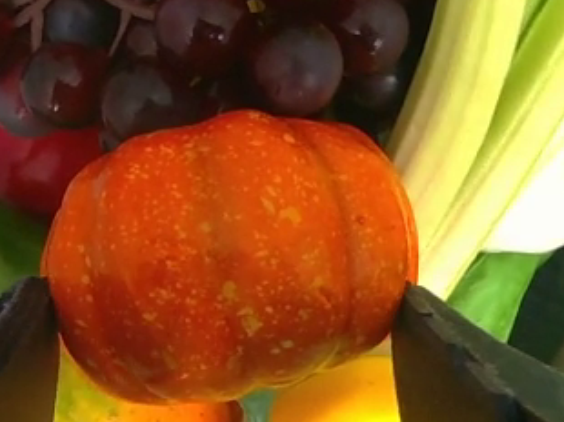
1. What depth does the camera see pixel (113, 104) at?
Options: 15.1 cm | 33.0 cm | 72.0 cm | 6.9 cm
15.1 cm
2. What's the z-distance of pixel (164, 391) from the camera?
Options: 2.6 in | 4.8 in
4.8 in
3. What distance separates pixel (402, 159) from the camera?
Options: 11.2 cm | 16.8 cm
16.8 cm
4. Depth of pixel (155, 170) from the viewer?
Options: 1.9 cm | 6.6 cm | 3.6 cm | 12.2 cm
12.2 cm
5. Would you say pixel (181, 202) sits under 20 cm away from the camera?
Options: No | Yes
Yes
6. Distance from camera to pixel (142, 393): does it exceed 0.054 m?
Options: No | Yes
Yes
